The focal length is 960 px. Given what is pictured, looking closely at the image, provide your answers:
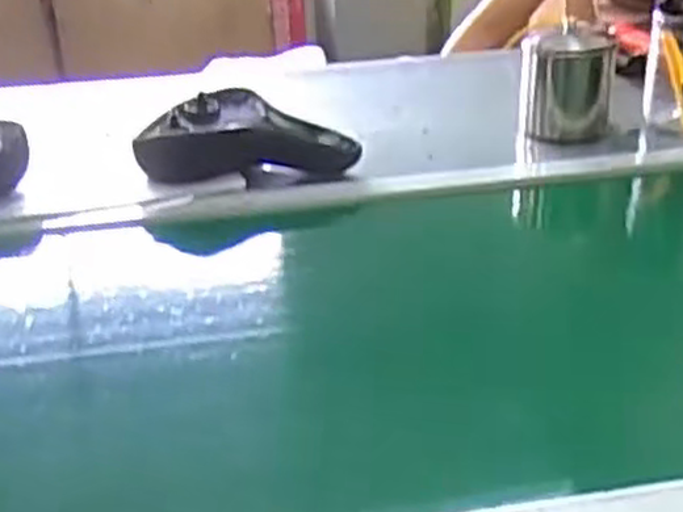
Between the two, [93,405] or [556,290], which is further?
[556,290]

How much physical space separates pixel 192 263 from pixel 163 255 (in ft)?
0.24

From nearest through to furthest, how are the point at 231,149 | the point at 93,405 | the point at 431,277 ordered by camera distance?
the point at 93,405 < the point at 231,149 < the point at 431,277

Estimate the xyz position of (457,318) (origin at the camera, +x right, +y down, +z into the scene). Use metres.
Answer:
(0.155, 0.083, 1.293)

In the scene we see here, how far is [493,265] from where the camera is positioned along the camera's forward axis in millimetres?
1315

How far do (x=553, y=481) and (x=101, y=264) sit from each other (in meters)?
0.67

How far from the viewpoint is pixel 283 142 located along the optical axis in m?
1.16

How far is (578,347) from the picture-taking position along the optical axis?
52.96 inches

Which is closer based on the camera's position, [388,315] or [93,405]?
[93,405]

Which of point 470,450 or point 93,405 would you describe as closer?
point 93,405

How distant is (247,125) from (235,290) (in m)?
0.35

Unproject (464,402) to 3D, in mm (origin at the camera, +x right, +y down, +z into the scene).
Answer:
(162, 193, 1275)

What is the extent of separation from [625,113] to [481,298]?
38.5cm

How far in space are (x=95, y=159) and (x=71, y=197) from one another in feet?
0.68

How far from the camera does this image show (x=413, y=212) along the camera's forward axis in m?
1.26

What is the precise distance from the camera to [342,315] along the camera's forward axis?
3.937 feet

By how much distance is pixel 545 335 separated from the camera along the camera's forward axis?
1336 millimetres

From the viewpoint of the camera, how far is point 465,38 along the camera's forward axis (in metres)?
1.89

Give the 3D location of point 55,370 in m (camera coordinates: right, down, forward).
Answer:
(-0.228, 0.092, 0.756)

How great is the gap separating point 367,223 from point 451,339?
0.20 meters

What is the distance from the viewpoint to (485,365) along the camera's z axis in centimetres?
130.4

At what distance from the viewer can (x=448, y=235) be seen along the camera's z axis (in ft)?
4.22

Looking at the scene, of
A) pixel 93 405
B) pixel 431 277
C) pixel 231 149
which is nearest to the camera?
pixel 93 405
